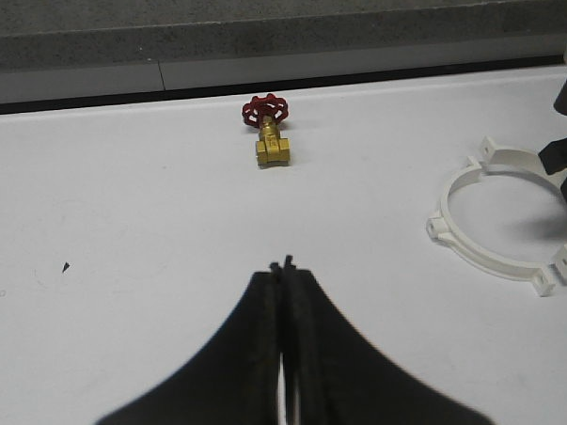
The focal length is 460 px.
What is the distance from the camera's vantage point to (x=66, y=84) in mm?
529

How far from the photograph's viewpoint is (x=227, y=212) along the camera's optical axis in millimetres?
445

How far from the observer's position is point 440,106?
21.53 inches

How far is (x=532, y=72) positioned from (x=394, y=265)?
0.364 m

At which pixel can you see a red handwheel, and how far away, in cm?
(266, 103), 49.1 cm

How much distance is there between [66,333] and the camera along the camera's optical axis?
1.196ft

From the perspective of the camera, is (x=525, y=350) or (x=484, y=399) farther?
(x=525, y=350)

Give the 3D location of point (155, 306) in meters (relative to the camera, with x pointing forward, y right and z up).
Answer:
(0.380, -0.104, -0.076)

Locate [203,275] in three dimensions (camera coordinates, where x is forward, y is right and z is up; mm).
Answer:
(400, -69, -54)

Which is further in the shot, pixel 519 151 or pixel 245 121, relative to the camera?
pixel 245 121

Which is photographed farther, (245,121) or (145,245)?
(245,121)

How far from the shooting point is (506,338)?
361 mm

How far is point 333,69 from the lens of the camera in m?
0.567

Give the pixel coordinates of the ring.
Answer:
[473, 254]

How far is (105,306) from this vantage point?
0.380m

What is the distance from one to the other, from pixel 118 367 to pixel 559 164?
1.177 ft

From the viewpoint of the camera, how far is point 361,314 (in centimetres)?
37.5

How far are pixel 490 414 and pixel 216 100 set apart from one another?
16.70 inches

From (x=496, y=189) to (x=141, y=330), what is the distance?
0.356 meters
